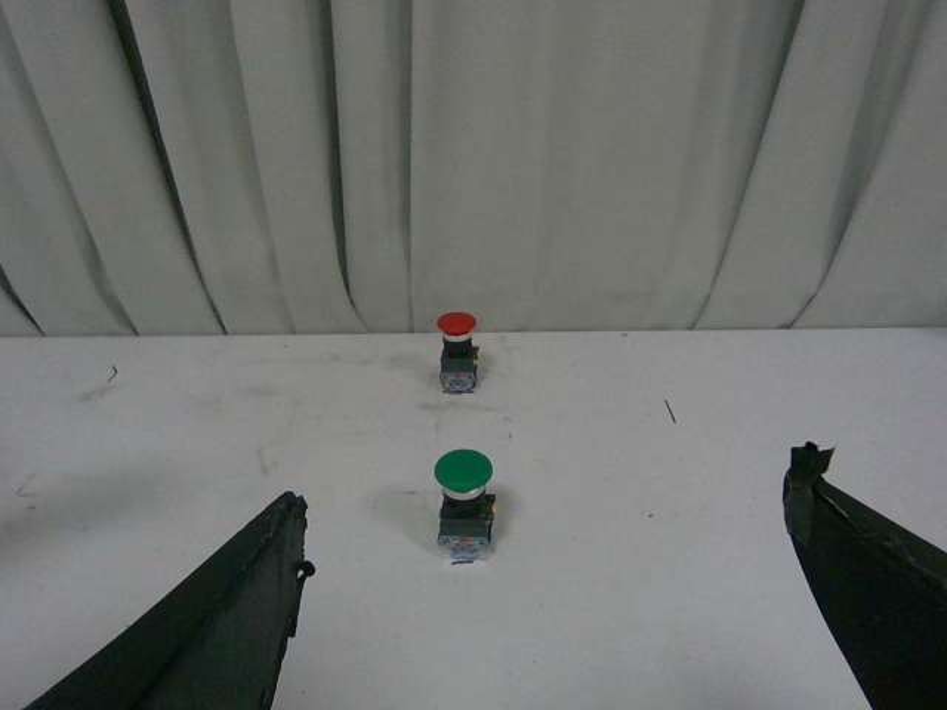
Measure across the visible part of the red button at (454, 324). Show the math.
Real size ≈ 3.7 cm
Endpoints: (437, 324), (475, 324)
Apparent size = 475 - 437 = 38 px
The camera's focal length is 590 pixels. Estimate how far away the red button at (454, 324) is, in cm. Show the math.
Distance from the camera = focal length * real size / apparent size = 590 * 3.7 / 38 = 57.4 cm
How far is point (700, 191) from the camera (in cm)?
59.0
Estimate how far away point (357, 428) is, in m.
0.55
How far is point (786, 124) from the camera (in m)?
0.54
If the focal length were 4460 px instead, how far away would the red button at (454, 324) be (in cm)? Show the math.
Distance from the camera = focal length * real size / apparent size = 4460 * 3.7 / 38 = 434.3 cm
